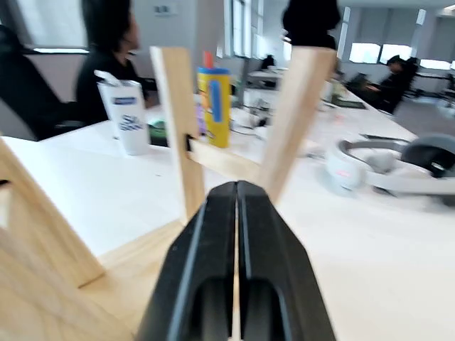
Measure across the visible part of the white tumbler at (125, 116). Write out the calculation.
True span ~ 8.3 cm
Edges: (110, 120), (144, 113)
Span in pixels = sqrt((144 - 110)**2 + (120 - 113)**2) = 35 px
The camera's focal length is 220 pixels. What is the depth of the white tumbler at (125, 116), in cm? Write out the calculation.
Distance = focal length * true span / span in pixels = 220 * 8.3 / 35 = 52.2 cm
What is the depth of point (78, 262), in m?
0.224
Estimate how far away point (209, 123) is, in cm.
59.0
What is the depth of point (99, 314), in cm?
15.9
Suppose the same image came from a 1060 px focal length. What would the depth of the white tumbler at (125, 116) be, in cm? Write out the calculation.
Distance = focal length * true span / span in pixels = 1060 * 8.3 / 35 = 251.4 cm
